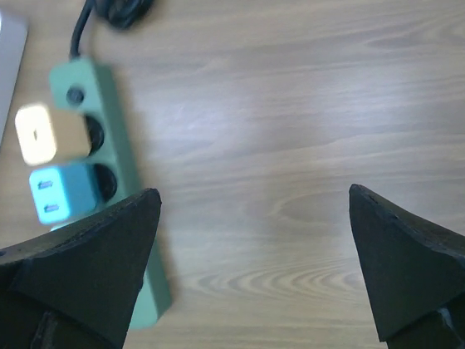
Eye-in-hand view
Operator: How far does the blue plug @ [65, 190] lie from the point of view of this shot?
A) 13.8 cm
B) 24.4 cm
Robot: B
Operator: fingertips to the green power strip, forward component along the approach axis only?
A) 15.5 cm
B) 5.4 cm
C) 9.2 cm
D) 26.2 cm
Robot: A
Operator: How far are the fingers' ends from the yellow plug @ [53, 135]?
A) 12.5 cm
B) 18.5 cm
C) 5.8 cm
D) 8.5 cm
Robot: B
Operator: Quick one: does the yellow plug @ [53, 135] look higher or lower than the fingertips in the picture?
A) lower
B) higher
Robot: B
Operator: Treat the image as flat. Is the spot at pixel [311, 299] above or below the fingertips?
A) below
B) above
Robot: A
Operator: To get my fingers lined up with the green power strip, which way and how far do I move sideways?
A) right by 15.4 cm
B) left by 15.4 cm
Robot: B
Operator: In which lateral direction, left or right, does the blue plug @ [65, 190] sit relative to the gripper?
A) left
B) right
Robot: A
